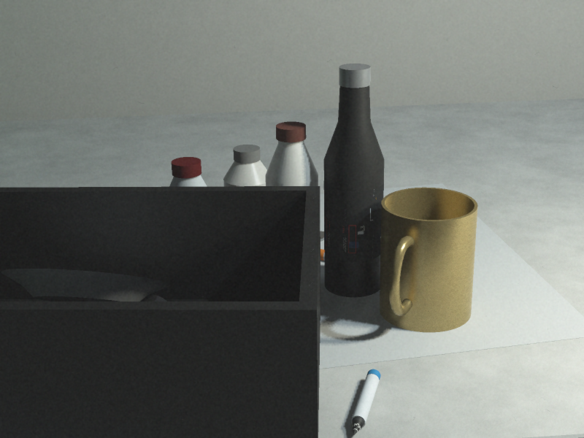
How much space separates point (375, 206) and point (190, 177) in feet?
0.614

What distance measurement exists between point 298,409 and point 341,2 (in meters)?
1.021

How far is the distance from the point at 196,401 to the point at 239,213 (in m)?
0.253

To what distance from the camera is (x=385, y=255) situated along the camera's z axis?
854 millimetres

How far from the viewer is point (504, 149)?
137.8 cm

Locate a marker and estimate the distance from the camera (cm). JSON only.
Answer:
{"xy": [365, 400], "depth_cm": 72.9}

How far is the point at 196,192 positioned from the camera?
0.876m

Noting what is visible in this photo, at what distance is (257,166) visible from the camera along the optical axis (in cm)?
101.3

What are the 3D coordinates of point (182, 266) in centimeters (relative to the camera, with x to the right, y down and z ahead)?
(-11.0, 4.8, 90.6)

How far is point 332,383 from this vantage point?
30.47 inches

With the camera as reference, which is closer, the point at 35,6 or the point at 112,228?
the point at 112,228

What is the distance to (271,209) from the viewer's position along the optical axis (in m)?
0.880

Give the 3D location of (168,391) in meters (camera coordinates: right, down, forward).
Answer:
(-0.091, 0.128, 0.671)

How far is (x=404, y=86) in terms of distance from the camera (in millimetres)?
1616

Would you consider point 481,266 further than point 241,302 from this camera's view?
Yes

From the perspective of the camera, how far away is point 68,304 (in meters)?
0.657

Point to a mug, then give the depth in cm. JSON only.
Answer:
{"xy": [427, 258], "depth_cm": 82.5}

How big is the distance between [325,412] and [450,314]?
18.1 centimetres

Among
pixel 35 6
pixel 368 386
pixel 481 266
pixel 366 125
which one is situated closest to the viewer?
pixel 368 386
